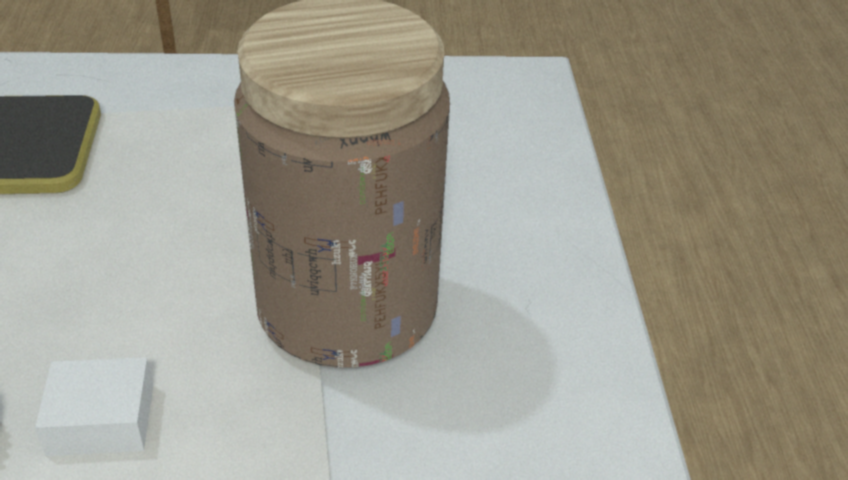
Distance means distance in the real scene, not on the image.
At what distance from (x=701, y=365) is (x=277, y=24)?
4.675 ft

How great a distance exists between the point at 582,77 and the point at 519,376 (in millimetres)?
1982

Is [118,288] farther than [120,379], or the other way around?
[118,288]

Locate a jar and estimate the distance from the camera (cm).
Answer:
(343, 176), 29.6 cm

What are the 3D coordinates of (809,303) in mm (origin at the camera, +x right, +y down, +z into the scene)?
(680, 112, 1736)

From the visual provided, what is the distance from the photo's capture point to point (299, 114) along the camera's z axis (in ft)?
0.940

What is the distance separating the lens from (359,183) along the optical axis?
298mm

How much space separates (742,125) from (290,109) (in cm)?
201.1

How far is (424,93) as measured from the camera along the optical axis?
295 millimetres

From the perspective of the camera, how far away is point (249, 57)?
0.296 meters

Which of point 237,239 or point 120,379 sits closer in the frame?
point 120,379

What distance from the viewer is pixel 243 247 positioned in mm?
408

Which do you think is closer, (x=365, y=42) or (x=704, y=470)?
(x=365, y=42)

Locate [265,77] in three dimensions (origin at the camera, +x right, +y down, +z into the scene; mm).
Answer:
(-46, -48, 288)

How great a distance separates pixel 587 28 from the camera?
8.018 ft

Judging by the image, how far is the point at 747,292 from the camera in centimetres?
175.1

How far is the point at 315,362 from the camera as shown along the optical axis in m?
0.353

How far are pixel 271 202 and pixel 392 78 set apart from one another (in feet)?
0.188
